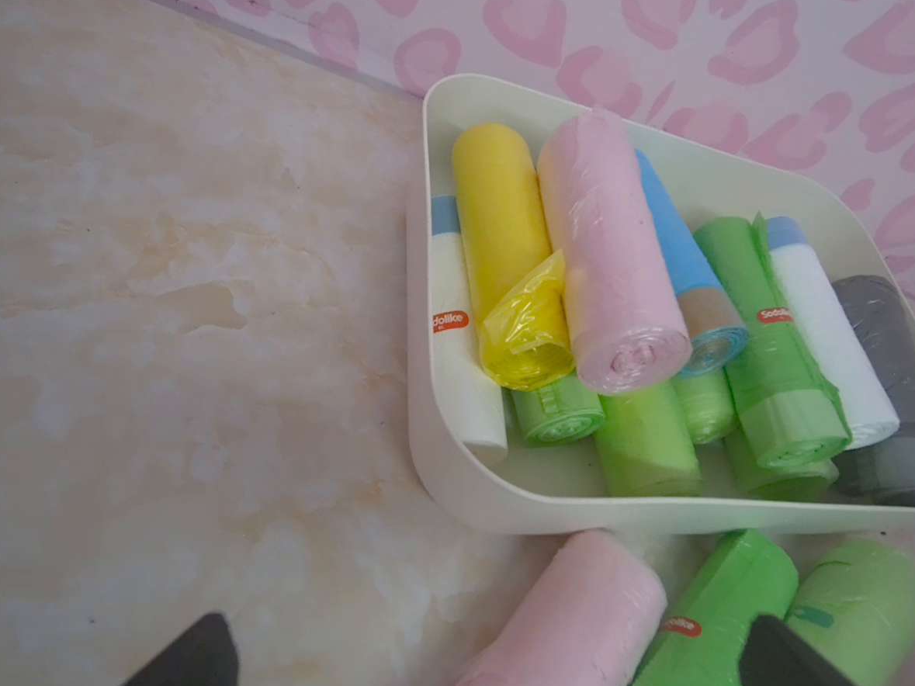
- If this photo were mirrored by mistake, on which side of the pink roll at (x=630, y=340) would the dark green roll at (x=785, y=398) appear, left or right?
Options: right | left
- left
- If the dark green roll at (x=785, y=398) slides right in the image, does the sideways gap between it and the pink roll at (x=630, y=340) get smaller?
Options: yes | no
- no
